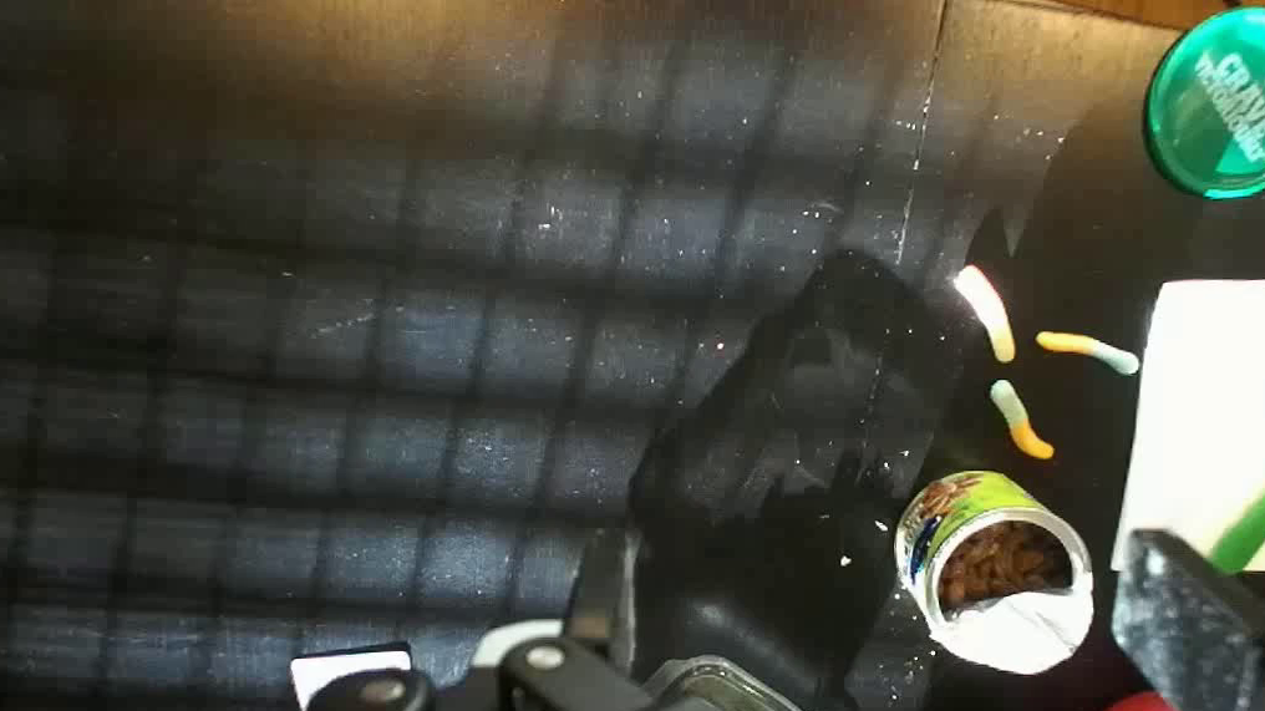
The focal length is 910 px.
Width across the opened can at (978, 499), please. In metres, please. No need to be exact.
0.11 metres
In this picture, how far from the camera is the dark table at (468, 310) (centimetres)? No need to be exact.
47 centimetres
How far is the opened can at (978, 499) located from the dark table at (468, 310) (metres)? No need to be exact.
0.27 metres
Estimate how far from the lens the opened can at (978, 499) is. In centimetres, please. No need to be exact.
46 centimetres
